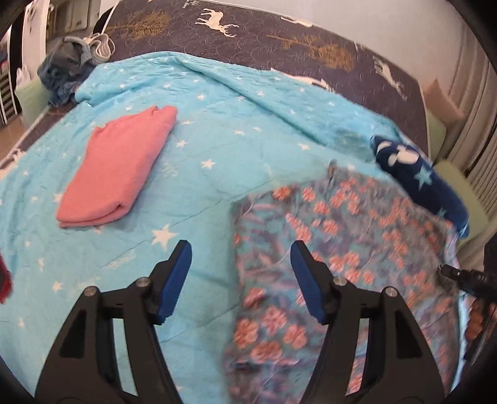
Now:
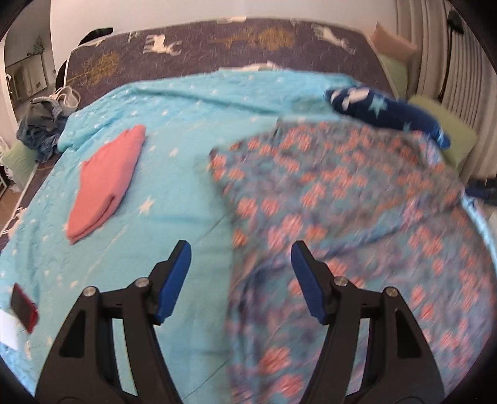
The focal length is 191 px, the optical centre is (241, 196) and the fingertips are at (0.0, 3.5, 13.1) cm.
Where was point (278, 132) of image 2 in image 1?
[332, 182]
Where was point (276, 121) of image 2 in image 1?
[330, 163]
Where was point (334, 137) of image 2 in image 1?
[379, 204]
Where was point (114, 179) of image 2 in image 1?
[128, 169]
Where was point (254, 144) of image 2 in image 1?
[308, 193]
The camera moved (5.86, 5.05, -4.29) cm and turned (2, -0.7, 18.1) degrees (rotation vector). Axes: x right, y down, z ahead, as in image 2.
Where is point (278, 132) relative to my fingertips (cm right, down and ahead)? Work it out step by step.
Same point in image 1: (332, 182)
Lens distortion: too large to triangulate
Depth ≈ 28.5 cm
Right of the camera ≈ 5.8 cm
Down from the camera ≈ -10.1 cm
From the fingertips = (right, down, depth) - fingertips = (5.8, -10.1, 28.5) - (0.0, 3.5, 13.1) = (5.8, -13.6, 15.4) cm
Would the fingertips close on that exact spot? no
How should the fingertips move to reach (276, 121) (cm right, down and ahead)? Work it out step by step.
Same point in image 1: (330, 163)
Lens distortion: too large to triangulate
Depth ≈ 31.9 cm
Right of the camera ≈ 6.3 cm
Down from the camera ≈ -13.5 cm
From the fingertips = (right, down, depth) - fingertips = (6.3, -13.5, 31.9) - (0.0, 3.5, 13.1) = (6.3, -17.0, 18.8) cm
Would the fingertips close on that exact spot? no
